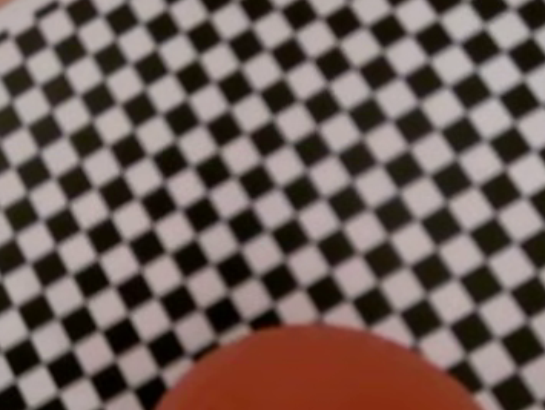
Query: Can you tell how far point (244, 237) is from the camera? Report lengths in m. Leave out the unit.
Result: 0.109
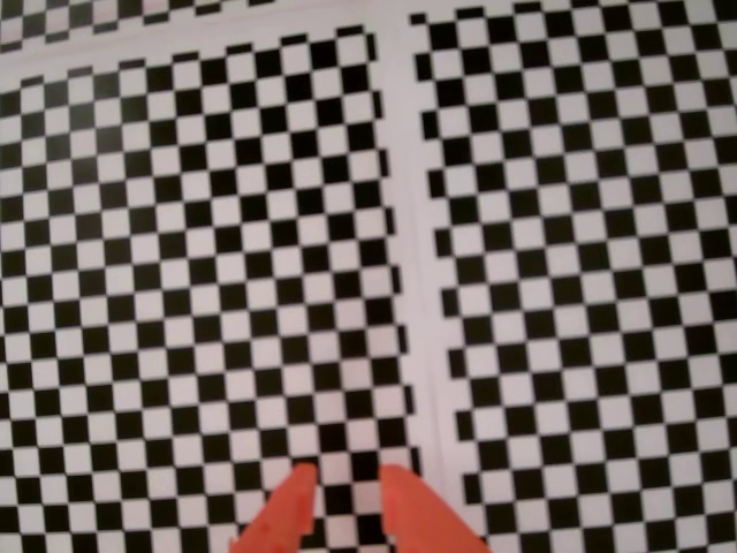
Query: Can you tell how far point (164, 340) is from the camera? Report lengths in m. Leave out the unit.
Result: 0.090
